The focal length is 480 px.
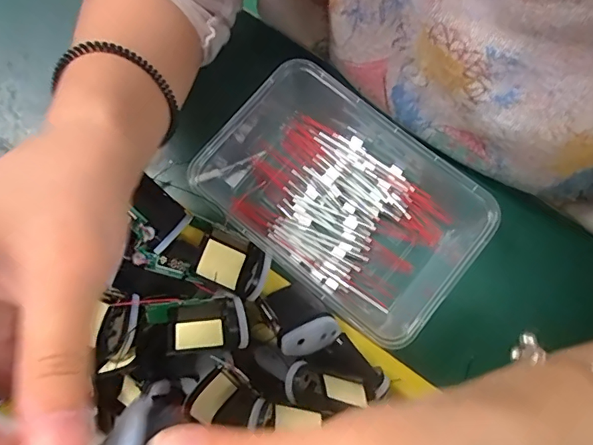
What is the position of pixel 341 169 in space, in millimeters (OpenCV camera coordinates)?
(31, -37, 334)

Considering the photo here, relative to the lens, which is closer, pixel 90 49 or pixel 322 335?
pixel 90 49

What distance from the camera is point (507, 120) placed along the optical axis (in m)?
0.254

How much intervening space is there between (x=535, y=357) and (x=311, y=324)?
114 millimetres

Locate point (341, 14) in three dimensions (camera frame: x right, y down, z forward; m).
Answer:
(0.025, -0.115, 0.266)

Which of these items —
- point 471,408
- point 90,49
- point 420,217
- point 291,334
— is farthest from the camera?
point 420,217

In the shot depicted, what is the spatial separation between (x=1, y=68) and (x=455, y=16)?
33.9 centimetres

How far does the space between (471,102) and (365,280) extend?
0.454 ft

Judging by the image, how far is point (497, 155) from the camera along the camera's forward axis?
0.954 ft

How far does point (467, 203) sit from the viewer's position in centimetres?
32.1

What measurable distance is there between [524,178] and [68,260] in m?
0.266

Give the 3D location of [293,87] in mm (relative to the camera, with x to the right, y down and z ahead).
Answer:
(-2, -88, 316)

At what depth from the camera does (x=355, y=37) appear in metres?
0.277

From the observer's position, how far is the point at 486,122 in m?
0.262

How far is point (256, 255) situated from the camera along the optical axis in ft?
0.960

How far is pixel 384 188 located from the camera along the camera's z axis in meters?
0.328

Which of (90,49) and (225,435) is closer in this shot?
(225,435)

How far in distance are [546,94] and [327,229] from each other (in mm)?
155

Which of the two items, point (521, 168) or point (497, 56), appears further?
point (521, 168)

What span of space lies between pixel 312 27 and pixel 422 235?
0.171m

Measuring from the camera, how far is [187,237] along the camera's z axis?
0.991ft

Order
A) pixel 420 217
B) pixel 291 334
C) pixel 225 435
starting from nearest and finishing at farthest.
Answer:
pixel 225 435, pixel 291 334, pixel 420 217

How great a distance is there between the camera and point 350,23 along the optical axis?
0.885ft
